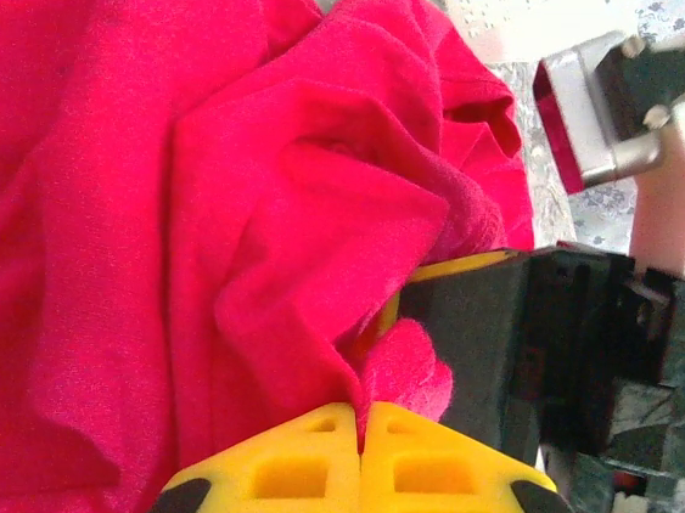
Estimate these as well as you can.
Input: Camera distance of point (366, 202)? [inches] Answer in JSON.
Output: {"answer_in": 4.8}
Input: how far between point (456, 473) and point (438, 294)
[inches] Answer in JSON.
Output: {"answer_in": 2.6}
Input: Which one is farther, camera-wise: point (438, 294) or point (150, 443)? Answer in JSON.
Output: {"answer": "point (438, 294)"}
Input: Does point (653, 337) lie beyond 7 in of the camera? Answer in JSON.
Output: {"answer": false}
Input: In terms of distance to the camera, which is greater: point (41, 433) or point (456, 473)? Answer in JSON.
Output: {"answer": "point (41, 433)"}
